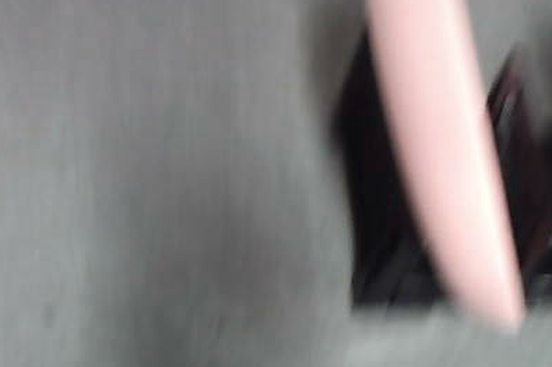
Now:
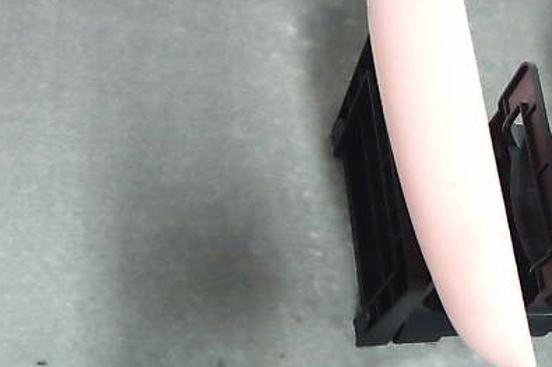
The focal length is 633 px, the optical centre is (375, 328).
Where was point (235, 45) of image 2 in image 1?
[240, 29]
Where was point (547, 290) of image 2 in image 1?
[537, 253]
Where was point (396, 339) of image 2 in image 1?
[392, 300]
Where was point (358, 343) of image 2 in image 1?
[354, 307]
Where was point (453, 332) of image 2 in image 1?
[445, 296]
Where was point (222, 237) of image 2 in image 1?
[226, 205]
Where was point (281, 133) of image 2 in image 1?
[283, 111]
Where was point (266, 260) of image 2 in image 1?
[267, 227]
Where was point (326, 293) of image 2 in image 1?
[324, 260]
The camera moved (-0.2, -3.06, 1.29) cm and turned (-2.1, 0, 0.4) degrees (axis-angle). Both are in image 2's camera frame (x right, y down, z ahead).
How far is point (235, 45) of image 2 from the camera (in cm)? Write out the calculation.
Match in image 1: (240, 29)
Lens distortion: small
Without the rotation = (240, 29) rotated by (2.1, 0, -0.4) degrees = (235, 1)
Shift in y = 1 - 45 = -44 px
Pixels from centre = 1 - 328 = -327 px
Depth = (focal length * move down - pixels from centre * move ahead) / shift = (633 * (-3.06) - (-327) * 1.29) / (-44) = (-1936.98 - (-421.83)) / (-44) = -1515.15 / (-44) = 34.4 cm
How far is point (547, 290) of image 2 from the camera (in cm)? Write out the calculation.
Match in image 1: (537, 253)
Lens distortion: small
Without the rotation = (537, 253) rotated by (2.1, 0, -0.4) degrees = (537, 228)
Shift in y = 228 - 290 = -62 px
Pixels from centre = 228 - 328 = -100 px
Depth = (focal length * move down - pixels from centre * move ahead) / shift = (633 * (-3.06) - (-100) * 1.29) / (-62) = (-1936.98 - (-129)) / (-62) = -1807.98 / (-62) = 29.2 cm
